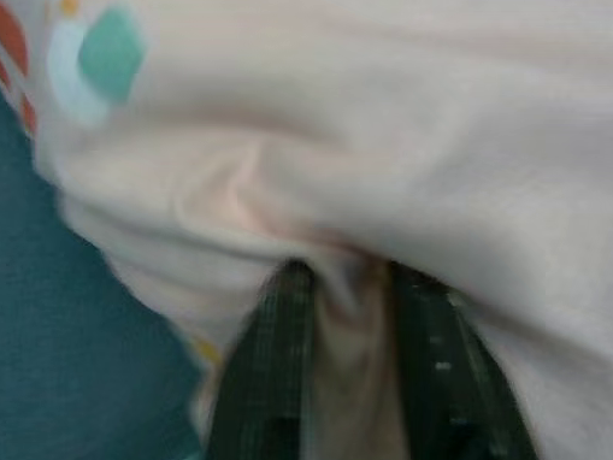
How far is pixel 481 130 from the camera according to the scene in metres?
0.081

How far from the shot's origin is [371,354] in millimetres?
96

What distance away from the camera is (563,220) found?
8.1cm

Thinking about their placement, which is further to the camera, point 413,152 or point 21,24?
point 21,24

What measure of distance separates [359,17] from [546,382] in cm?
7.6

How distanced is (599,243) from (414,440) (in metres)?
0.045

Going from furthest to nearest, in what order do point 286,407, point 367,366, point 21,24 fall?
point 21,24, point 367,366, point 286,407

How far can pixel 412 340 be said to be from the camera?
0.084 m

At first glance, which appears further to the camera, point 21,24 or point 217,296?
point 21,24

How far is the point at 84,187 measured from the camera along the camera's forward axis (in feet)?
0.387

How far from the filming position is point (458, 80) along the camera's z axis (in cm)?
8.3

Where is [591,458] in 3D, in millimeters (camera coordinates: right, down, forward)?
(47, 38, 81)

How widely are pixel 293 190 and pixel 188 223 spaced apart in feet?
0.079

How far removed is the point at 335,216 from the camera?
89 mm

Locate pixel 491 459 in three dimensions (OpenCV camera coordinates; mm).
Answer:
(24, 30, 65)

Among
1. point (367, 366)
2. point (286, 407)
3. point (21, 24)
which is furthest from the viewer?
point (21, 24)

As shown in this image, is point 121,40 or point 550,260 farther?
point 121,40

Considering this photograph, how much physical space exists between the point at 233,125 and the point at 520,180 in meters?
0.058

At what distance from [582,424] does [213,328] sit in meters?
0.075

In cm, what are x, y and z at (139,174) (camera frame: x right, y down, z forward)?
(-3.8, -1.3, 11.2)

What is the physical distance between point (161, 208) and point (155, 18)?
1.73 inches

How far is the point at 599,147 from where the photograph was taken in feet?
0.269

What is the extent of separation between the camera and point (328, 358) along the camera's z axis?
9.6cm
